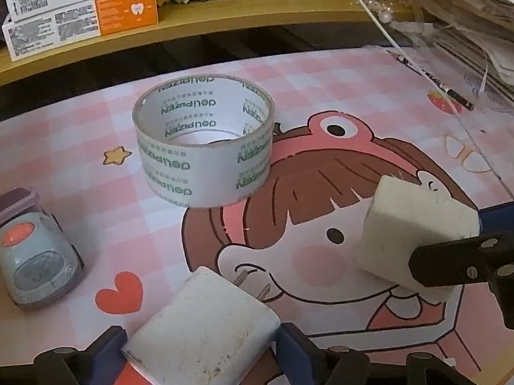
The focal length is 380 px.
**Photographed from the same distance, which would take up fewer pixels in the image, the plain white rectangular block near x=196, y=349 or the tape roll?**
the plain white rectangular block

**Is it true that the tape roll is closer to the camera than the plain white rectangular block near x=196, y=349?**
no

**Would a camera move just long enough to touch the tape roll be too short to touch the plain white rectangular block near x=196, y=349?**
no

